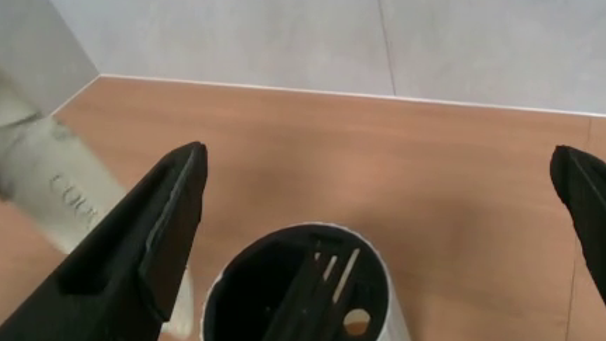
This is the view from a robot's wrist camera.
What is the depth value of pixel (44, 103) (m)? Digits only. 1.091
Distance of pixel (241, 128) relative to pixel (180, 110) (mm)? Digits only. 182
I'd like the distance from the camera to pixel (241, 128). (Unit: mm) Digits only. 936
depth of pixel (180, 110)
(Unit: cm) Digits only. 103.4
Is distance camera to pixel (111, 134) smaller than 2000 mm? Yes
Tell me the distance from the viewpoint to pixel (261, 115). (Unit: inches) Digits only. 36.7
